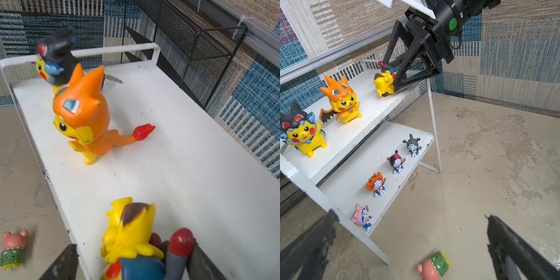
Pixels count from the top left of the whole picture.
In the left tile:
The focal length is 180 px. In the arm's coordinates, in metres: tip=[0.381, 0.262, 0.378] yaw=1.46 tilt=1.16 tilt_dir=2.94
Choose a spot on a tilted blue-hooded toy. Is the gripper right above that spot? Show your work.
Tilted blue-hooded toy: at (136, 274)
Where the gripper would land: (130, 256)
Gap right in the picture ≈ 0.001 m
Gap up in the picture ≈ -0.009 m
Picture right, in the arm's axes = (cos(yaw), sin(yaw)) = (cos(1.46), sin(1.46)) = (0.111, 0.994)
Picture up, in the arm's axes = (-sin(yaw), cos(yaw)) = (-0.994, 0.111)
Move = gap right × picture right + gap up × picture up = 0.001 × (0.111, 0.994) + (-0.009) × (-0.994, 0.111) = (0.009, 0.000) m
Goal = tip + move = (0.381, 0.262) + (0.009, 0.000) = (0.390, 0.262) m
Distance to move = √(0.009² + 0.000²) = 0.009 m
Lined up (within 0.02 m)? 0.009 < 0.02, so yes
